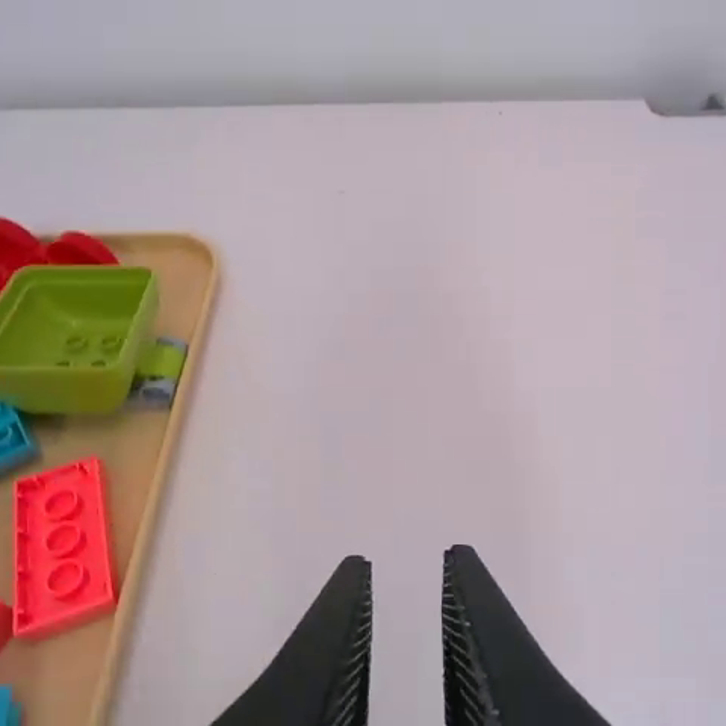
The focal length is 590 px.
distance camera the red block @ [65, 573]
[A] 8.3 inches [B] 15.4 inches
[A] 8.3 inches

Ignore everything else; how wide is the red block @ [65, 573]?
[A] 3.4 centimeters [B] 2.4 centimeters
[A] 3.4 centimeters

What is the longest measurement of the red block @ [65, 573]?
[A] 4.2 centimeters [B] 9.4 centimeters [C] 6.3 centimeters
[C] 6.3 centimeters

